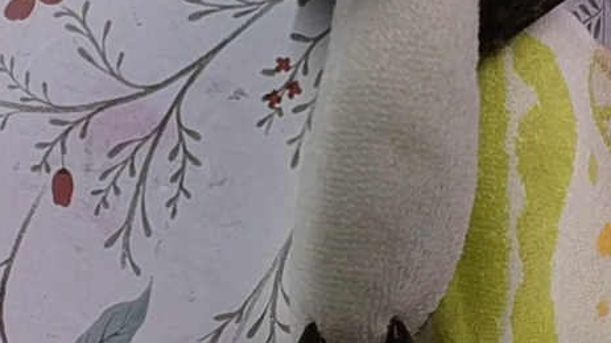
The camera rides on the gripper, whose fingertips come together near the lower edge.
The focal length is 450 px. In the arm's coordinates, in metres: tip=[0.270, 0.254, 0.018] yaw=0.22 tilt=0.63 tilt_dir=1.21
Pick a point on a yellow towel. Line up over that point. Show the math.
Yellow towel: pixel (577, 302)
Where the gripper would land: (354, 339)
Gap right in the picture ≈ 0.069 m
Gap up in the picture ≈ -0.004 m
Picture right, in the arm's axes = (cos(yaw), sin(yaw)) = (cos(0.22), sin(0.22)) = (0.976, 0.218)
Picture up, in the arm's axes = (-sin(yaw), cos(yaw)) = (-0.218, 0.976)
Move = gap right × picture right + gap up × picture up = 0.069 × (0.976, 0.218) + (-0.004) × (-0.218, 0.976) = (0.068, 0.011) m
Target = tip + move = (0.270, 0.254) + (0.068, 0.011) = (0.338, 0.265) m
Length of the move = √(0.068² + 0.011²) = 0.069 m
Already lined up (within 0.02 m)? 0.069 ≥ 0.02, so no
